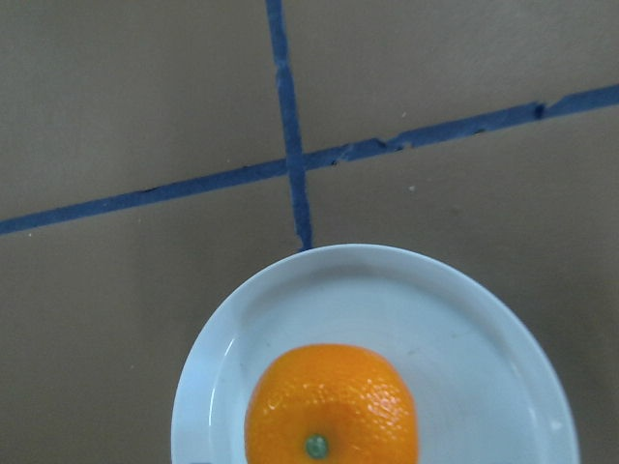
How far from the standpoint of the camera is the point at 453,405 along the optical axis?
0.683 ft

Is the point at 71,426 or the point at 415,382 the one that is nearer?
the point at 415,382

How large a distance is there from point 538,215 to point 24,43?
359 mm

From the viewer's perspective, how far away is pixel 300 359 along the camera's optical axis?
7.53 inches

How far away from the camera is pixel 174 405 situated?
0.759ft

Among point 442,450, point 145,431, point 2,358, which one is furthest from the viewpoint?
point 2,358

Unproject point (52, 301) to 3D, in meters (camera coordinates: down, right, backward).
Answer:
(0.045, -0.164, -0.284)

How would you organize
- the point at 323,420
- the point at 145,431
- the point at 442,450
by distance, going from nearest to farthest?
the point at 323,420 < the point at 442,450 < the point at 145,431

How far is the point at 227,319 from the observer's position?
0.236 meters

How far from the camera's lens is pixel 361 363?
18.5 centimetres

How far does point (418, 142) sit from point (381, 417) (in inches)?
5.36

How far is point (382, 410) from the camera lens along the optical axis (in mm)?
175

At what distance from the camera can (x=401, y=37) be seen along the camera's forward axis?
0.802 ft

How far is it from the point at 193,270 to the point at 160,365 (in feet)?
0.191

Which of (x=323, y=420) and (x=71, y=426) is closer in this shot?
(x=323, y=420)

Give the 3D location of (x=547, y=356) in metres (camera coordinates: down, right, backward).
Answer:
(0.057, 0.107, -0.202)

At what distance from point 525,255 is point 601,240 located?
1.29 inches

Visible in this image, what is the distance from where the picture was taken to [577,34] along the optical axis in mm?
219

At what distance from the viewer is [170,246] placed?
266 millimetres

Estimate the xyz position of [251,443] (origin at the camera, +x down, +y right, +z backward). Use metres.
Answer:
(0.088, -0.024, -0.185)

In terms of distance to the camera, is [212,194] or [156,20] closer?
[212,194]

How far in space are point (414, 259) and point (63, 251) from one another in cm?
22.2

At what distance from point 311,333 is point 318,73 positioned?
144 millimetres
